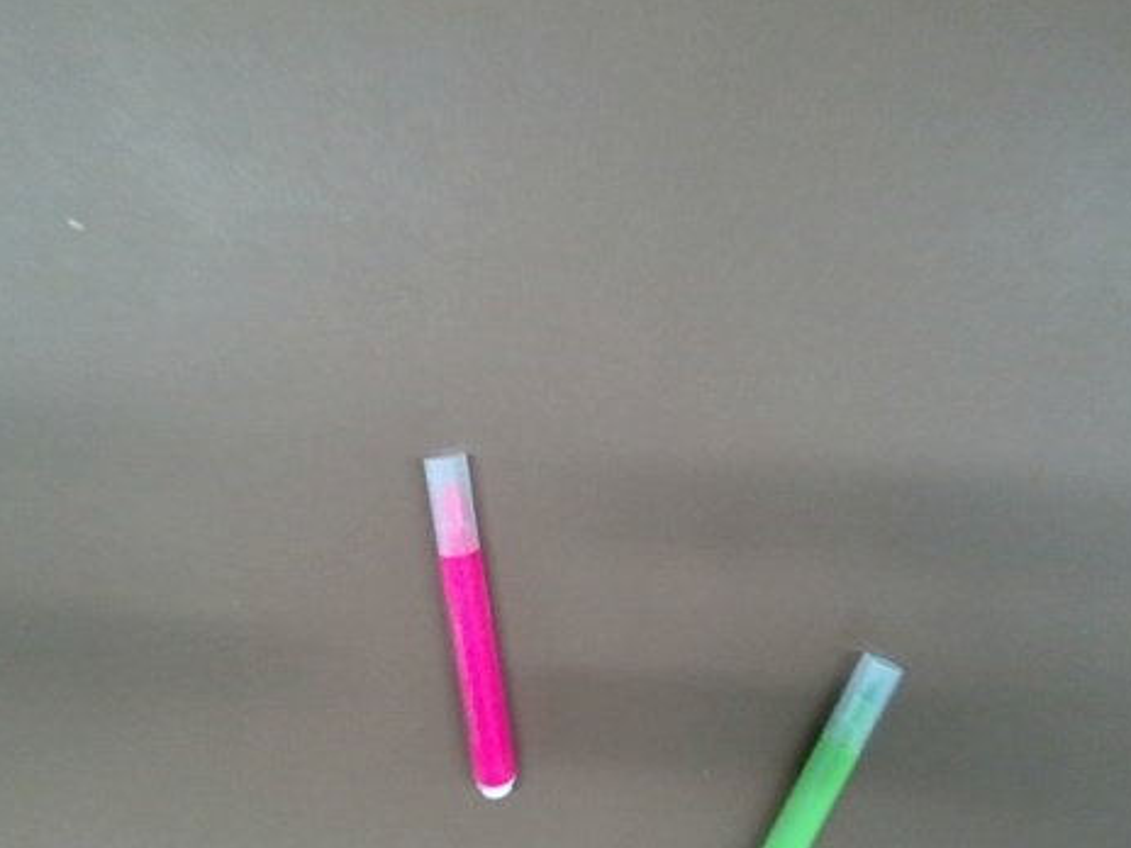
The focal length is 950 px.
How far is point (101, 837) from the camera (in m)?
0.381
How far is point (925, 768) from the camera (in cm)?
35.8
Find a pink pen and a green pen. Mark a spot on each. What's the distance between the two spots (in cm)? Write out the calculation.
Pink pen: pixel (449, 476), depth ≈ 33.2 cm
Green pen: pixel (876, 676), depth ≈ 34.5 cm
Offset in the image plane ≈ 17.1 cm
Depth offset = 34.5 − 33.2 = 1.3 cm
Straight-line distance = √(offset in the image plane² + depth offset²) = √(17.1² + 1.3²) = 17.1 cm
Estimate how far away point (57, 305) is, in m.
0.333
